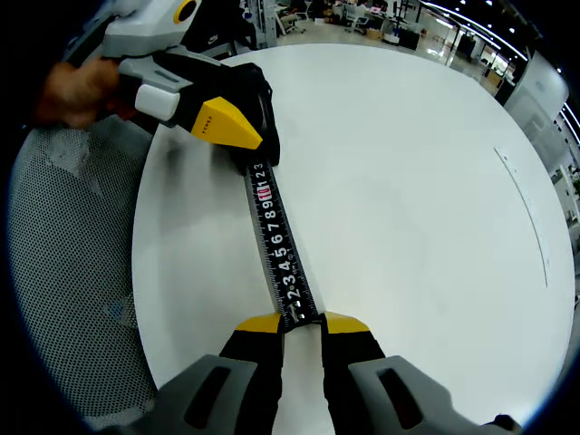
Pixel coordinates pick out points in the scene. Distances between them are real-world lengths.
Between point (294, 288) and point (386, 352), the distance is 8.9 centimeters.
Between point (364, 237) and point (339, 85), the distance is 24.2 centimeters.
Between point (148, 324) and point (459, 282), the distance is 29.0 centimeters.
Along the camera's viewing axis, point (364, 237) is 14.6 centimeters out.
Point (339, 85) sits 23.6 centimeters from the camera.
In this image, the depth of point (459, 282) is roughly 12.6 centimeters.
